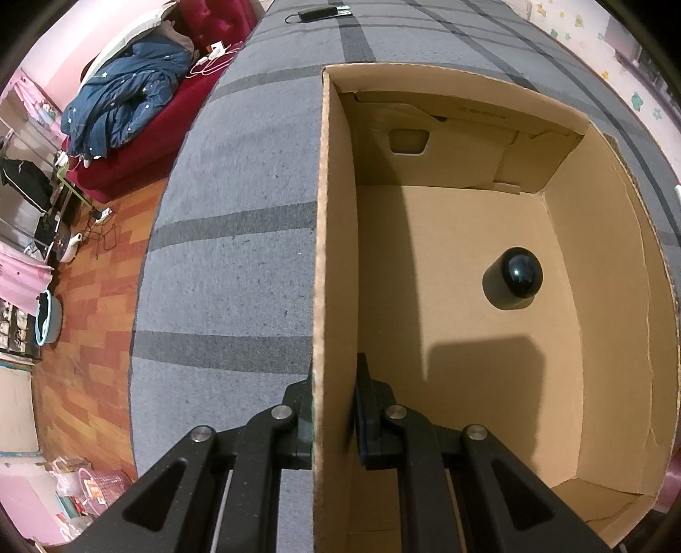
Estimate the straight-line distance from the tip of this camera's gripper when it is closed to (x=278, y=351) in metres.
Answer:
0.066

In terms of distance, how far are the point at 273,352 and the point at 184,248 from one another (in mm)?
140

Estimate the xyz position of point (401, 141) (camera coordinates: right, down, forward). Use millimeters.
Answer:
(48, -113, 165)

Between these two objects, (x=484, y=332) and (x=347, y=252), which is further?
(x=484, y=332)

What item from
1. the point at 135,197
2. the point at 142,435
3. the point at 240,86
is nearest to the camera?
the point at 142,435

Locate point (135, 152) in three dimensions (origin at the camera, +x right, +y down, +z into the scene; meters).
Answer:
(-0.926, -0.659, 0.810)

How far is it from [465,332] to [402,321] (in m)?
0.048

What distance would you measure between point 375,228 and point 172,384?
0.215 m

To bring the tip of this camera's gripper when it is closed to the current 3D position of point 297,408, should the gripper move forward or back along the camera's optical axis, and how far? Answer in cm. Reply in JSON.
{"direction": "back", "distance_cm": 5.2}

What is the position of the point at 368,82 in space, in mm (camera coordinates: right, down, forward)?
(20, -129, 119)

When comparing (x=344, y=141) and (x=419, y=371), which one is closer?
(x=344, y=141)

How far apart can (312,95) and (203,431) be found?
0.368 metres

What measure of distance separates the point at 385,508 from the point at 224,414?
0.137 meters

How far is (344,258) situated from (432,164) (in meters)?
0.150

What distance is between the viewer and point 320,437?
0.060 m

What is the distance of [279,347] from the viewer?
18.3 centimetres

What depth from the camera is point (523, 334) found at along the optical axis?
0.163 meters

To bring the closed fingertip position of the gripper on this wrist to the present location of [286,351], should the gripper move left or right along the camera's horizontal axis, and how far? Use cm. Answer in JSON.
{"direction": "left", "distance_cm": 3.5}

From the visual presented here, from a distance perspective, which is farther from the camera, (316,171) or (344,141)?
(316,171)

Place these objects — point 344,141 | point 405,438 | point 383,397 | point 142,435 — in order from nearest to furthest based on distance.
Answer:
point 405,438 → point 383,397 → point 344,141 → point 142,435

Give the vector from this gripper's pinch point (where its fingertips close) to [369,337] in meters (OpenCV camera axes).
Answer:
(0.023, -0.006, 0.045)

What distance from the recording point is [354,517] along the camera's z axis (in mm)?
135

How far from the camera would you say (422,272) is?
0.609ft

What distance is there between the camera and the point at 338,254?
87 mm

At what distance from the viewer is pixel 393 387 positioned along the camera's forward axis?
0.537 ft

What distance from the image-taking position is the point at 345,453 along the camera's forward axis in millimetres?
80

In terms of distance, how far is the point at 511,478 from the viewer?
4.5 cm
